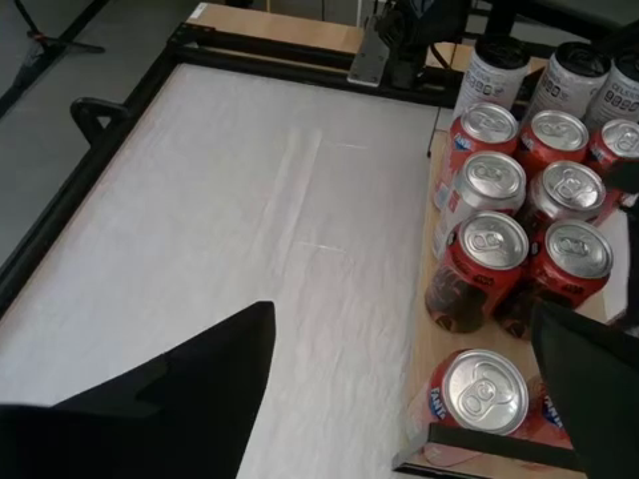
Estimate the distance that separates the point at (x=63, y=214) and the point at (x=473, y=131).
Options: 29.2 cm | 47.9 cm
-> 47.9 cm
In this picture, how far from the camera is the point at (x=360, y=31)?
Options: 40.0 cm | 75.7 cm
-> 75.7 cm
What distance separates the point at (x=360, y=31) from the point at (x=382, y=451)?
Options: 243.9 cm | 67.2 cm | 128.0 cm | 35.2 cm
-> 67.2 cm
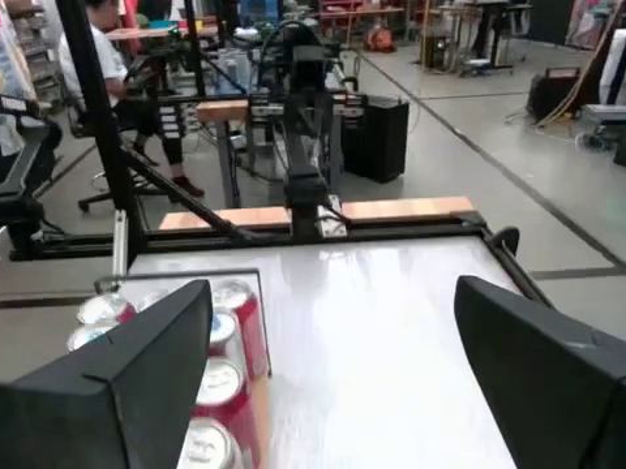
Estimate the distance that separates the point at (x=489, y=301) and the point at (x=417, y=181).
Options: 71.3 cm | 155.8 cm | 340.6 cm
-> 340.6 cm
In this picture, how far from the camera is the point at (x=489, y=301)?
Options: 14.7 cm | 9.6 cm
-> 9.6 cm
What distance separates the point at (x=461, y=110) from the point at (x=466, y=90)?
Options: 65.4 cm | 46.2 cm | 32.6 cm | 92.5 cm
-> 65.4 cm
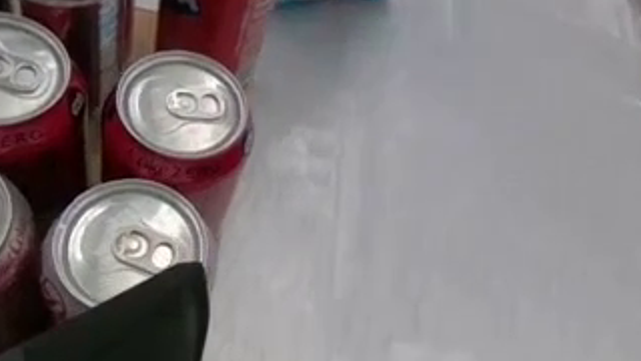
Estimate the distance that separates the point at (x=535, y=51) and the point at (x=59, y=23).
Options: 46.7 cm | 31.2 cm | 20.8 cm | 13.9 cm
-> 46.7 cm
In this picture, how far from the camera is the point at (x=289, y=107)?
Options: 23.6 cm | 108.7 cm | 50.6 cm
-> 50.6 cm
What distance separates the point at (x=289, y=107) from the point at (x=411, y=3)?
Options: 18.2 cm | 8.5 cm
-> 18.2 cm
